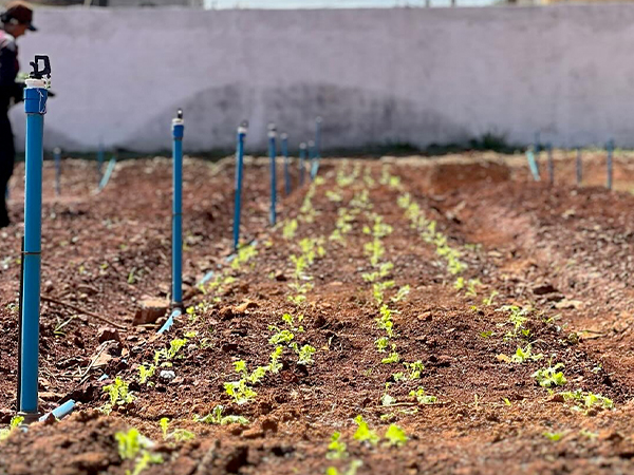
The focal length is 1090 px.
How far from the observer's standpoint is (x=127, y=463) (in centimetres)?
328

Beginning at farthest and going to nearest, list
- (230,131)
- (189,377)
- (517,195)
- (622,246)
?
(230,131), (517,195), (622,246), (189,377)

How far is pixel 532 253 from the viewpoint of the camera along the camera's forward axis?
10.2m

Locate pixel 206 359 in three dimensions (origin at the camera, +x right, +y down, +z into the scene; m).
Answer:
(-0.55, 0.61, 5.45)

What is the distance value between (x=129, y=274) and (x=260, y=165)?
13518 millimetres

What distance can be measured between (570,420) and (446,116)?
2191 centimetres

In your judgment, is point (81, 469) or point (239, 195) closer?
point (81, 469)

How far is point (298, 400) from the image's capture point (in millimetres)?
4729

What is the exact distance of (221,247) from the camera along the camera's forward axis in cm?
1104

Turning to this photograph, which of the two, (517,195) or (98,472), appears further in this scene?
(517,195)

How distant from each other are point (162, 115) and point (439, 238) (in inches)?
636

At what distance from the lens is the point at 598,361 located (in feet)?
18.9

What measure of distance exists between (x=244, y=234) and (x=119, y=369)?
6.83 m

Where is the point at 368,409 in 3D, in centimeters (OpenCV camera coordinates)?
(21, 72, 452)

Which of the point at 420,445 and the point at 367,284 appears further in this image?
the point at 367,284

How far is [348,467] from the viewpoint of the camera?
129 inches

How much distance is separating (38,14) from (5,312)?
808 inches

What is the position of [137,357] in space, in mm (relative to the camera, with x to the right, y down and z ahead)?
(-930, 623, 5634)

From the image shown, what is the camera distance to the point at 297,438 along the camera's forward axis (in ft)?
12.5

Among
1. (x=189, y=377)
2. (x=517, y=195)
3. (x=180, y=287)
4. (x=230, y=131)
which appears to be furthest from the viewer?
(x=230, y=131)

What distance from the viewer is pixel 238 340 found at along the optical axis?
576cm

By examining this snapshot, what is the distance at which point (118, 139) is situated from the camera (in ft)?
84.1

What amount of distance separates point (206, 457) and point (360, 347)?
2.43 meters
